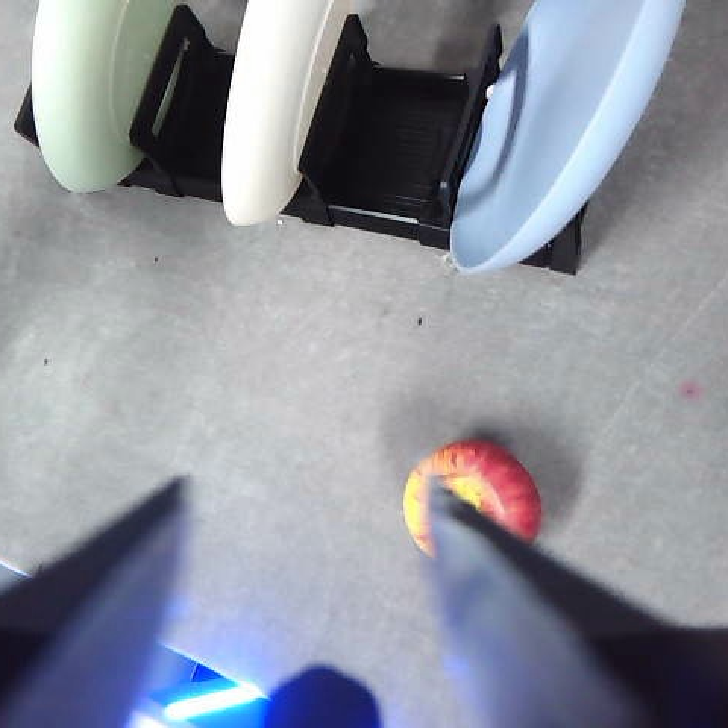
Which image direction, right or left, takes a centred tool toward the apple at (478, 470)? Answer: Right.
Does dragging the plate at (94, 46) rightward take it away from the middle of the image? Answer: No.
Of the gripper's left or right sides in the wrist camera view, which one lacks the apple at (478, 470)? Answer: Left.
